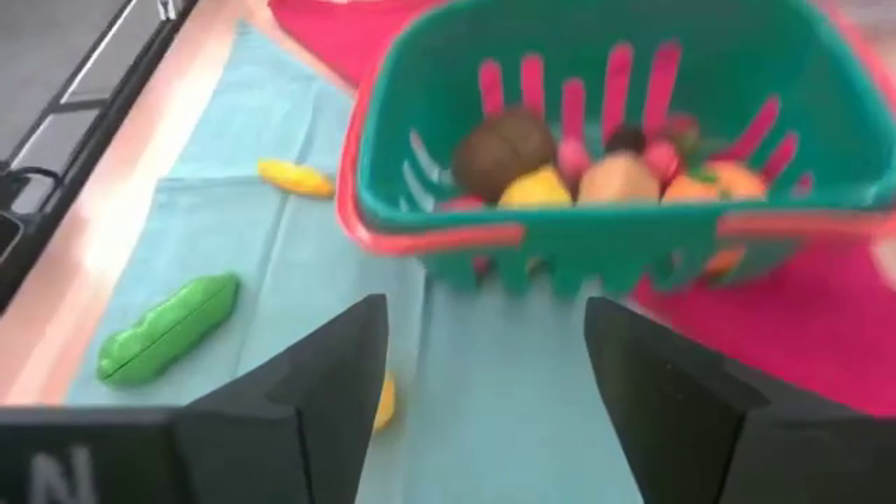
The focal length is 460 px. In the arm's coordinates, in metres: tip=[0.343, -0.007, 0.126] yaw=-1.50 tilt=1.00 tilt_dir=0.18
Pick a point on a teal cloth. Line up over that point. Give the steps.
Teal cloth: at (499, 436)
Going straight down, the gripper lands at: (519, 452)
Offset right in the picture ≈ -0.009 m
Offset up in the picture ≈ 0.008 m
Picture right, in the arm's axes = (cos(yaw), sin(yaw)) = (cos(-1.50), sin(-1.50)) = (0.071, -0.997)
Picture up, in the arm's axes = (-sin(yaw), cos(yaw)) = (0.997, 0.071)
Move = offset right * picture right + offset up * picture up = -0.009 * (0.071, -0.997) + 0.008 * (0.997, 0.071) = (0.007, 0.010) m
New position = tip + move = (0.343, -0.007) + (0.007, 0.010) = (0.350, 0.003) m
Length of the move = sqrt(0.007^2 + 0.010^2) = 0.012 m
Already lined up (within 0.02 m)? 0.012 < 0.02, so yes
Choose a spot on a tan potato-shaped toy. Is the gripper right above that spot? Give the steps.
Tan potato-shaped toy: at (620, 181)
Going straight down, the gripper lands at: (519, 452)
Offset right in the picture ≈ 0.067 m
Offset up in the picture ≈ 0.123 m
Picture right, in the arm's axes = (cos(yaw), sin(yaw)) = (cos(-1.50), sin(-1.50)) = (0.071, -0.997)
Picture up, in the arm's axes = (-sin(yaw), cos(yaw)) = (0.997, 0.071)
Move = offset right * picture right + offset up * picture up = 0.067 * (0.071, -0.997) + 0.123 * (0.997, 0.071) = (0.127, -0.058) m
New position = tip + move = (0.343, -0.007) + (0.127, -0.058) = (0.470, -0.065) m
Length of the move = sqrt(0.127^2 + (-0.058)^2) = 0.140 m
Lined up (within 0.02 m)? 0.140 >= 0.02, so no
